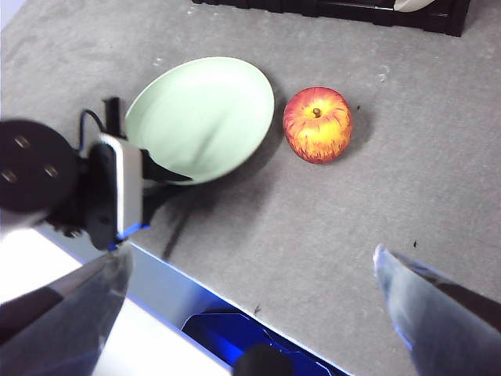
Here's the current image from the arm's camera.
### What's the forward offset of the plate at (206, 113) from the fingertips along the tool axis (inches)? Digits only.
14.1

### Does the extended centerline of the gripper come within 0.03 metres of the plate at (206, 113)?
no

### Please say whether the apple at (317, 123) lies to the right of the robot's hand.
yes

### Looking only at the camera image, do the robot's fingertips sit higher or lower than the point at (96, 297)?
higher

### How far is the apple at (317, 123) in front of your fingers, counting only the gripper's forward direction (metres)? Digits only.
0.223

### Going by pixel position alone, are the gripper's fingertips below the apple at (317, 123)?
yes

